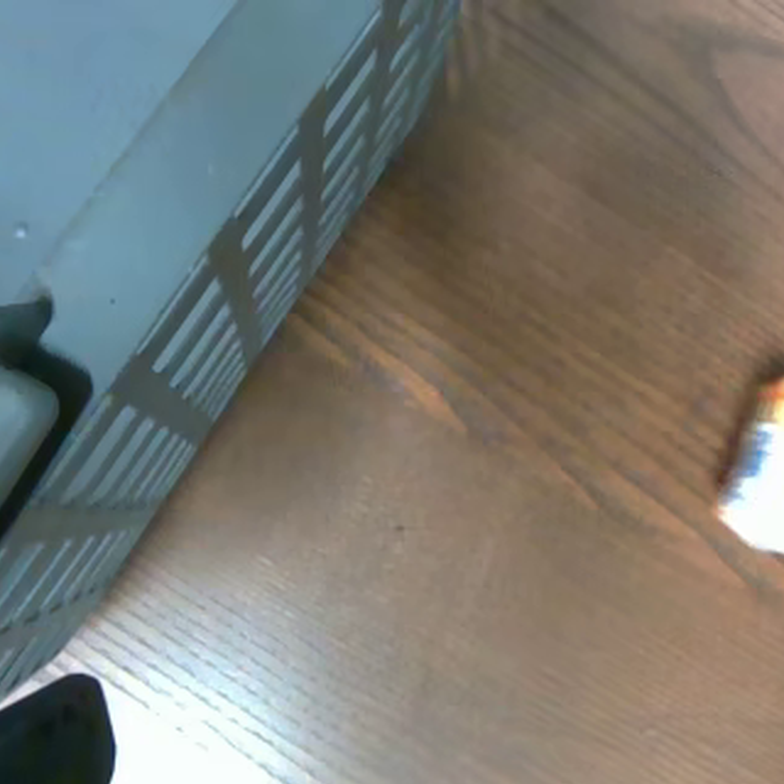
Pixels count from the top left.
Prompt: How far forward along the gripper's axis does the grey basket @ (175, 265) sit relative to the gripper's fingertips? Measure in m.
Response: Around 0.10 meters to go.

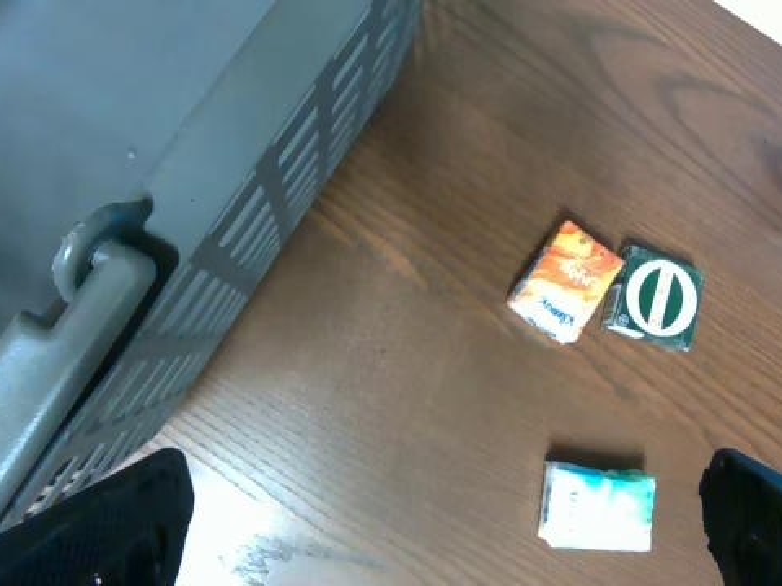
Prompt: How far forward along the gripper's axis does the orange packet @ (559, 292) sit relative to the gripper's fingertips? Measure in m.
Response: Around 0.26 meters to go.

